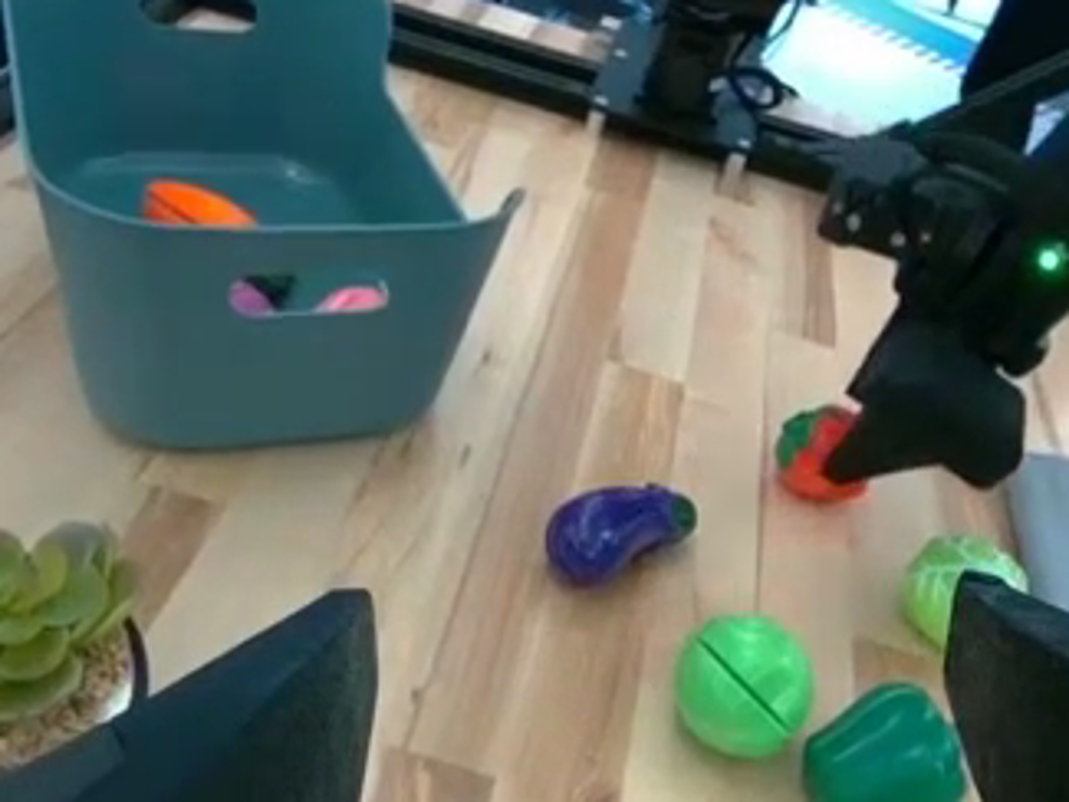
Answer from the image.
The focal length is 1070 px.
### Would tapping the round lime-green toy at x=748, y=675 from the right move it closer to the middle of the image?
1. yes
2. no
1

### Hauling the dark green toy pepper at x=886, y=783 over to the purple eggplant toy at x=616, y=520, which side of the dark green toy pepper at x=886, y=783 is the leading side, right or left?
1. left
2. right
1

### Is the round lime-green toy at x=748, y=675 more or less of a hazard to an arm working on the left side of the view than to one on the right?
1. more
2. less
2

